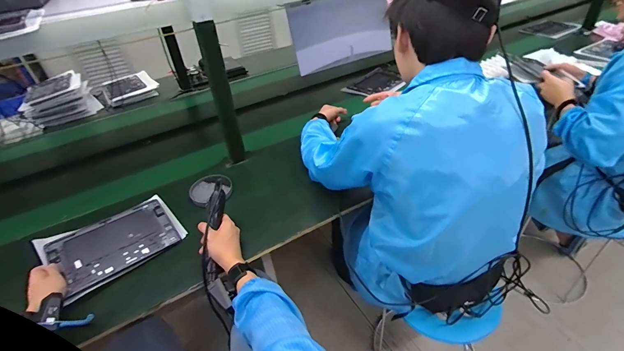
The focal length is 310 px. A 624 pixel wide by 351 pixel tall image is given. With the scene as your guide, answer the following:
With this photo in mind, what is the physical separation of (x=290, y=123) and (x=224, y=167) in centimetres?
33.0

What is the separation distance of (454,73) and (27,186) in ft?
4.170

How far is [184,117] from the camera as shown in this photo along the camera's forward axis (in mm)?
1342

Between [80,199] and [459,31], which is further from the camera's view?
[80,199]

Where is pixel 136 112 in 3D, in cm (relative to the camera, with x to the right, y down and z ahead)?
(-75.0, -26.9, 133.9)

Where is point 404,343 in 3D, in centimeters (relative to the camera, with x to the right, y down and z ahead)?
(36.1, 65.7, 122.6)

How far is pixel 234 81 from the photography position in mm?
1561

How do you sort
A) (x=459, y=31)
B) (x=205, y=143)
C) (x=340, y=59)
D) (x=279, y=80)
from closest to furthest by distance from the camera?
(x=459, y=31), (x=205, y=143), (x=340, y=59), (x=279, y=80)

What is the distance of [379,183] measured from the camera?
2.160ft

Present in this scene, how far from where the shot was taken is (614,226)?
1.021m

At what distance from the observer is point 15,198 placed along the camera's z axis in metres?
0.981

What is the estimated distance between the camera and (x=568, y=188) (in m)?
1.028

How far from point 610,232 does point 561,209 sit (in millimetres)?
155

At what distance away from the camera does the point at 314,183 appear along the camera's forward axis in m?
0.896

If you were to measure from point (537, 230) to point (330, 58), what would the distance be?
127.4cm

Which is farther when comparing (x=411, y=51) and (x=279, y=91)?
(x=279, y=91)

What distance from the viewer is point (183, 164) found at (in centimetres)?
100.4

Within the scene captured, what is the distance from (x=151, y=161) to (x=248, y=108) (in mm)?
433

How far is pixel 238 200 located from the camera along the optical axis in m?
0.846

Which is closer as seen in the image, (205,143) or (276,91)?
(205,143)

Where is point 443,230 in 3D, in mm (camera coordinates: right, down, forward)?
(252, 105, 601)

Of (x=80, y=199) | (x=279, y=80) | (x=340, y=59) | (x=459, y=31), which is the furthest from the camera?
(x=279, y=80)

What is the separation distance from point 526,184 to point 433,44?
328mm
